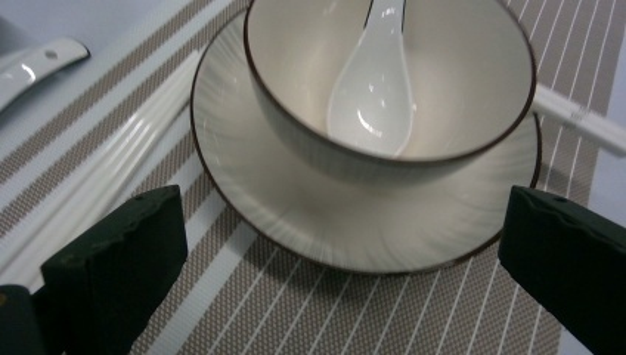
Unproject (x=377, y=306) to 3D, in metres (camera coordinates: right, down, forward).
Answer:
(0.031, 0.062, 0.153)

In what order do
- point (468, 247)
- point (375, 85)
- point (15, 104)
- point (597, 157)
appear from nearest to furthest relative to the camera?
point (468, 247) < point (375, 85) < point (15, 104) < point (597, 157)

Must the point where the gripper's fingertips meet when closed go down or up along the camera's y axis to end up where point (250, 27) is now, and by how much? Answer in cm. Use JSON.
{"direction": "up", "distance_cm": 6.5}

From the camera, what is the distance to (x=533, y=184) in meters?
0.152

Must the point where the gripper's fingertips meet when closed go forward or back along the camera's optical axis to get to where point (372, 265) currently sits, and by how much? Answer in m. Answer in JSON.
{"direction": "forward", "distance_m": 0.021}

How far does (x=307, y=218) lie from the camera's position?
165 mm

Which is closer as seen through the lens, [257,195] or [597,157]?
[257,195]

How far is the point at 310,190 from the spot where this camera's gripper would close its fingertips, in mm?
63

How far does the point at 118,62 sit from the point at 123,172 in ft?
0.261

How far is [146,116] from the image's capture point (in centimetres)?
18.4

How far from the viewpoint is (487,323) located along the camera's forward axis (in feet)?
0.506

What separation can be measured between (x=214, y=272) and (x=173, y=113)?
94 mm

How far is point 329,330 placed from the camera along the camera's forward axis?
0.482 feet

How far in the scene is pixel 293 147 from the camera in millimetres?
125

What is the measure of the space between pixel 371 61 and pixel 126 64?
0.151 metres

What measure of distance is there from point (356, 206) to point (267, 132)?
0.066m

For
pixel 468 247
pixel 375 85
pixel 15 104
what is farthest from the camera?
pixel 15 104

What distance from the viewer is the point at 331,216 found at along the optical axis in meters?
0.169

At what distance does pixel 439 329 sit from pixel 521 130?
0.112 metres

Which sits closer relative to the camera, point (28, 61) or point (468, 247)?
point (468, 247)

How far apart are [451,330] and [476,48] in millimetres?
134

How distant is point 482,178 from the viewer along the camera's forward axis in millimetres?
172

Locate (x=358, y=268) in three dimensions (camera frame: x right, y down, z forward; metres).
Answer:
(0.018, 0.037, 0.129)

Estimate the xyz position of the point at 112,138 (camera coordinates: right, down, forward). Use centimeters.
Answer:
(-11.1, -2.1, 17.7)

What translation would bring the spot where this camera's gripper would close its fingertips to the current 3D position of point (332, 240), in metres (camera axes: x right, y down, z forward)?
(0.001, 0.023, 0.037)

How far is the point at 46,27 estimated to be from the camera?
0.206 metres

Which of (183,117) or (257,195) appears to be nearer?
(257,195)
